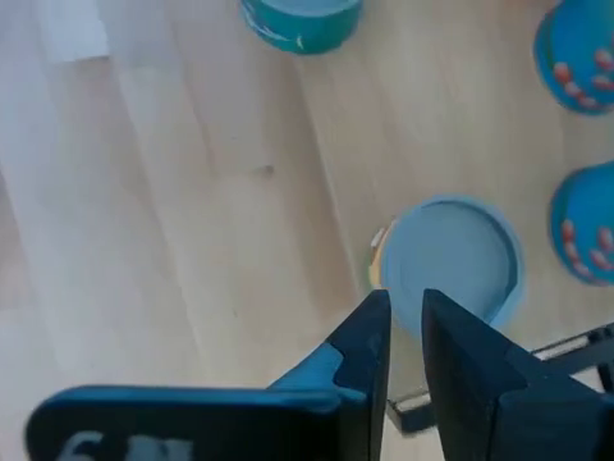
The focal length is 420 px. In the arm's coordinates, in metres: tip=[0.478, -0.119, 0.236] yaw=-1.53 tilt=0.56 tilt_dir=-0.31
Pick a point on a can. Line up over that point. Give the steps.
Can: at (305, 26)
Spot straight below the gripper: (317, 308)
Offset right in the picture ~ -0.025 m
Offset up in the picture ~ 0.123 m
Picture right, in the arm's axes = (cos(yaw), sin(yaw)) = (cos(-1.53), sin(-1.53)) = (0.041, -0.999)
Picture up, in the arm's axes = (-sin(yaw), cos(yaw)) = (0.999, 0.041)
Move = offset right * picture right + offset up * picture up = -0.025 * (0.041, -0.999) + 0.123 * (0.999, 0.041) = (0.122, 0.030) m
New position = tip + move = (0.478, -0.119) + (0.122, 0.030) = (0.600, -0.089) m
Distance to move = sqrt(0.122**2 + 0.030**2) = 0.126 m
Lined up before the move (within 0.02 m)? 0.126 >= 0.02, so no
